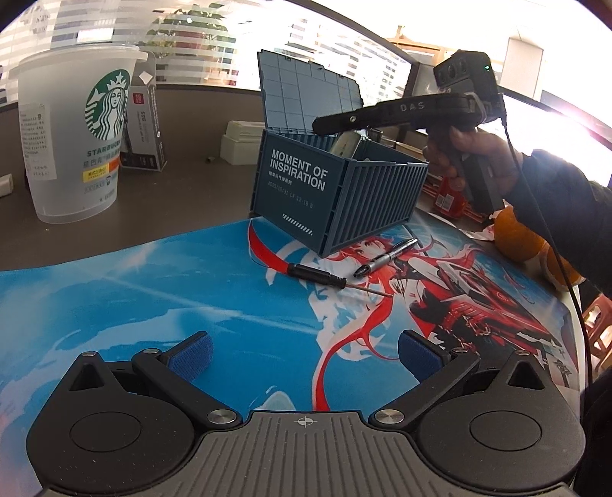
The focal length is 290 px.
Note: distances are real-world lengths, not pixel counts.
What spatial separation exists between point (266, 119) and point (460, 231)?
0.372m

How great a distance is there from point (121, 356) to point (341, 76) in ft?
1.428

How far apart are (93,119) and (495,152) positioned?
1.336 feet

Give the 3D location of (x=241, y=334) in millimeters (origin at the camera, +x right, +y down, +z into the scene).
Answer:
(-42, 44, 173)

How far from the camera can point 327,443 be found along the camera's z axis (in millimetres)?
51

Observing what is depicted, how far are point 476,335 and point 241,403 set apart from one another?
210 mm

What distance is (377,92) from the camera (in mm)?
640

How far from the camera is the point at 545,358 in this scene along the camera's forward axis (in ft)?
0.699

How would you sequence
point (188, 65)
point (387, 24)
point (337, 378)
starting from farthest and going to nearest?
point (387, 24)
point (188, 65)
point (337, 378)

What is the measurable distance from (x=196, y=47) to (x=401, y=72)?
56.7cm

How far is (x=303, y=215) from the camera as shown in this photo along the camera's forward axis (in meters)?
0.273

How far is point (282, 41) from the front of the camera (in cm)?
42.0

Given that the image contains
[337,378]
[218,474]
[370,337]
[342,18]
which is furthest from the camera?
[342,18]

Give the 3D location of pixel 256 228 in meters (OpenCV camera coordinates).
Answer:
(-0.053, -0.036, 0.289)

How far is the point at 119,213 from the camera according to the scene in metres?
0.258

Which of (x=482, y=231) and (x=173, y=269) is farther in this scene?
(x=482, y=231)

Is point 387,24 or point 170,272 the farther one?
point 387,24

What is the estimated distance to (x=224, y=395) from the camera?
5.33 inches

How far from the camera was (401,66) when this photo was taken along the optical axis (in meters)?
0.630

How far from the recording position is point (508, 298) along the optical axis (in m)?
0.298

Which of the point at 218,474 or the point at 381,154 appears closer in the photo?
the point at 218,474

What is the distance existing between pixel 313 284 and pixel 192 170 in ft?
0.963

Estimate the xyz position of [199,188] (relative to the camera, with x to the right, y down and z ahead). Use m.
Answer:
(-0.145, -0.101, 0.351)
